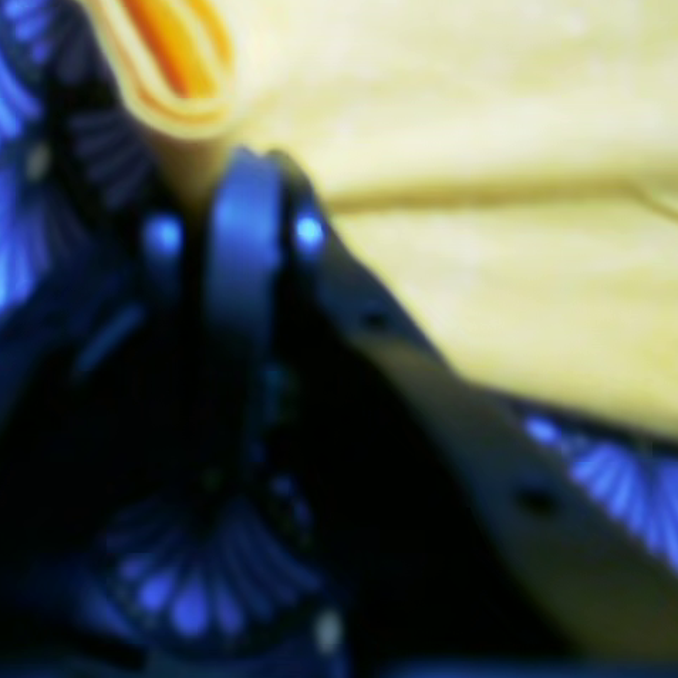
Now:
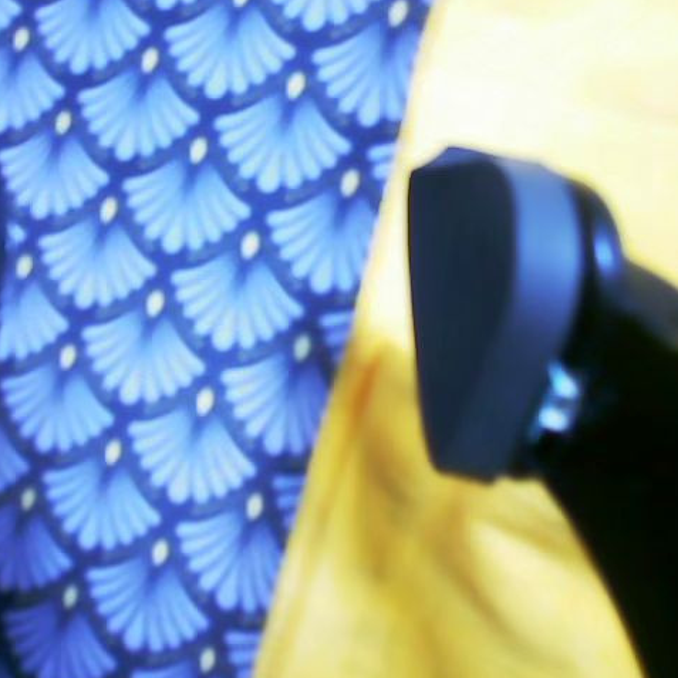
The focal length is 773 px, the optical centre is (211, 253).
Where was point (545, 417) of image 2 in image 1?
moved
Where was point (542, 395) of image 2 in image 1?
moved
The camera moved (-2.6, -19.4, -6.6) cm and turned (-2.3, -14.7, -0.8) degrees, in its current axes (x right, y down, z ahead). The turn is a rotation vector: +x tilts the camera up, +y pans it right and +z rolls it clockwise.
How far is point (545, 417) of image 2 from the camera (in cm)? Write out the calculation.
In image 1: it moved, so can't triangulate
Depth ≈ 8.0 cm
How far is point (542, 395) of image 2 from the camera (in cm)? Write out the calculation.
In image 1: it moved, so can't triangulate
Depth ≈ 7.9 cm
